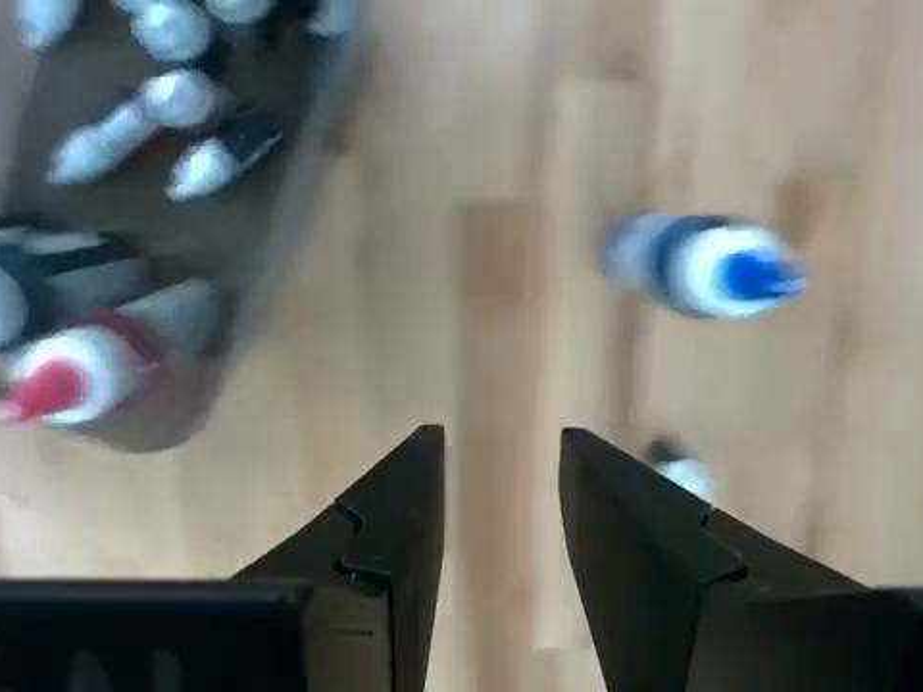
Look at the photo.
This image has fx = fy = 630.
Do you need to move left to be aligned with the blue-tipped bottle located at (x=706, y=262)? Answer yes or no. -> no
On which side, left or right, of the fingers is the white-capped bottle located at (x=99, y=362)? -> Looks like left.
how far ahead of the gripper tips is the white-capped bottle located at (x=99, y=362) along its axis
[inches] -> Close to 2.7 in.
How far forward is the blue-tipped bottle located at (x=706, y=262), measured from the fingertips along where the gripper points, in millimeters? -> 89 mm from the fingertips.
